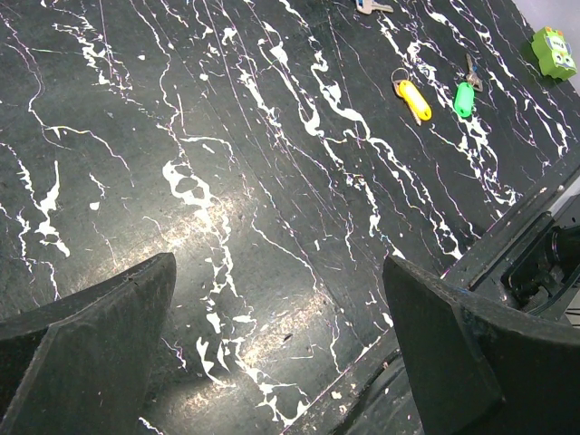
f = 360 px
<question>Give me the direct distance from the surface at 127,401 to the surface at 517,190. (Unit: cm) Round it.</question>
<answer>~44 centimetres</answer>
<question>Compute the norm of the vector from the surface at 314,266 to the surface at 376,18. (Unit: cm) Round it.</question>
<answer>~30 centimetres</answer>
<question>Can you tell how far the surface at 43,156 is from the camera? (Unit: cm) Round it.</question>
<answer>~23 centimetres</answer>
